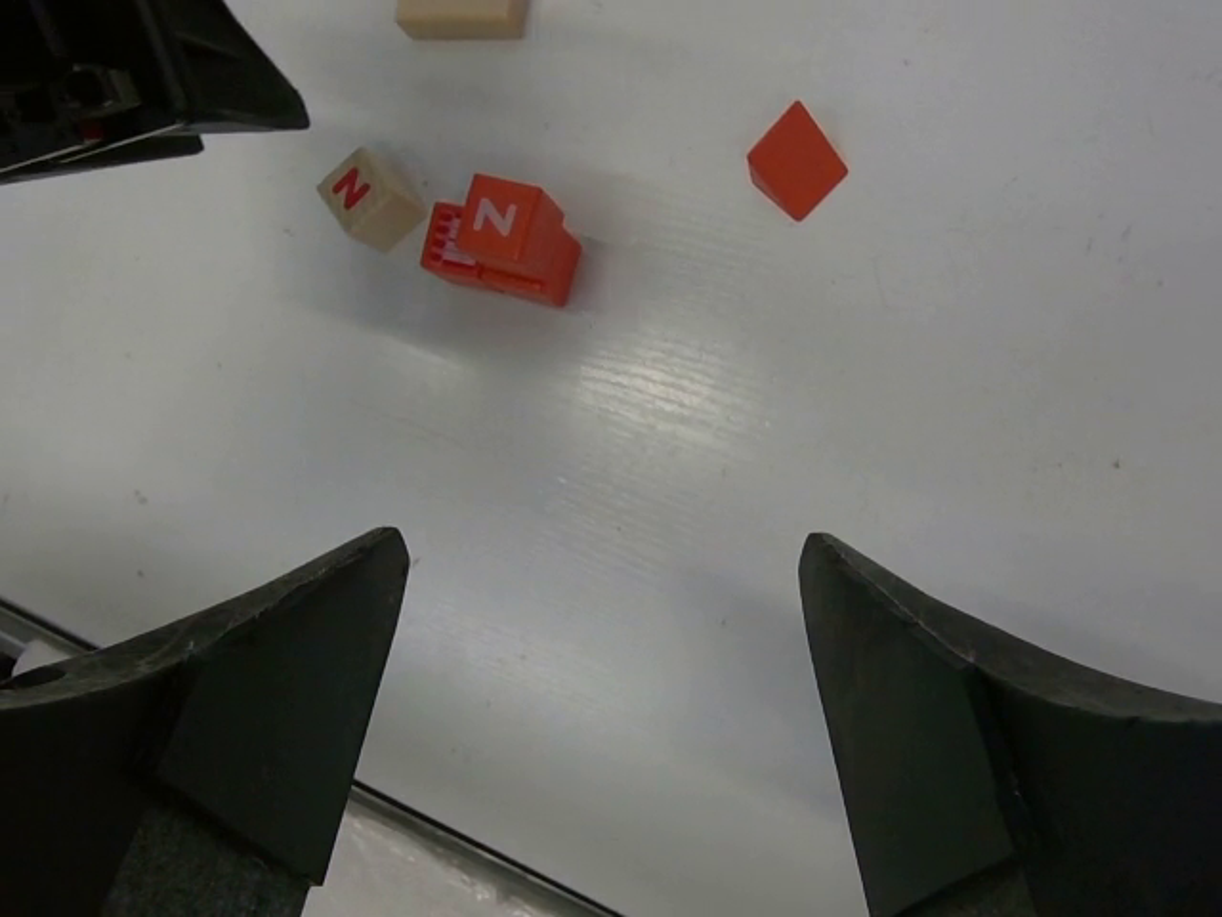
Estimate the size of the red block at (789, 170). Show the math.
Actual size: about 3.2 cm
Endpoints: (767, 194), (824, 134)
Size in the image = sqrt((824 - 767)^2 + (194 - 134)^2) = 83 px
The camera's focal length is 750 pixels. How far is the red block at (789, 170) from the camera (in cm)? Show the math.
Depth = focal length * actual size / size in the image = 750 * 3.2 / 83 = 28.9 cm
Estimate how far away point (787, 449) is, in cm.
31.3
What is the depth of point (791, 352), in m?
0.314
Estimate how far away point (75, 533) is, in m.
0.401
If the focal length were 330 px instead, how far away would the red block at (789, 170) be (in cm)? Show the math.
Depth = focal length * actual size / size in the image = 330 * 3.2 / 83 = 12.7 cm
